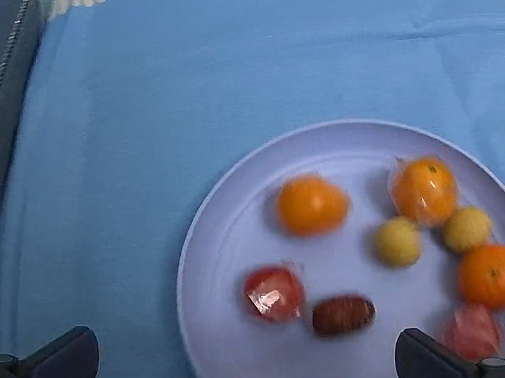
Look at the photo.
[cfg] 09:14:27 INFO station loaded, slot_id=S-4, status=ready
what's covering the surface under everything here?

A plain blue cloth covers it.

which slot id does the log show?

The log shows slot id S-4.

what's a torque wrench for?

It tightens a bolt or nut to a set torque so it isn't too loose or too tight.

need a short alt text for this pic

A wrist-camera view of a pale purple plate holding small fruits, some in clear wrap, on a blue cloth.

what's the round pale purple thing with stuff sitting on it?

a plate or shallow tray

